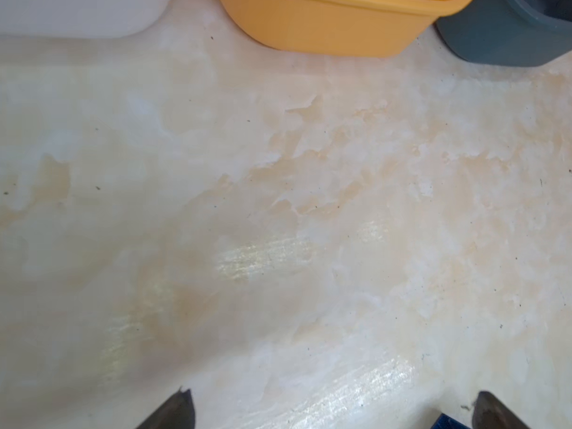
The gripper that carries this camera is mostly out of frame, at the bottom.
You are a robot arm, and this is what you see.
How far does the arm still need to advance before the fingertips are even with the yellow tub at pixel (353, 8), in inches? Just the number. 5.0
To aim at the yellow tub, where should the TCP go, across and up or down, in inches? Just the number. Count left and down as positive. -0.5, -4.2
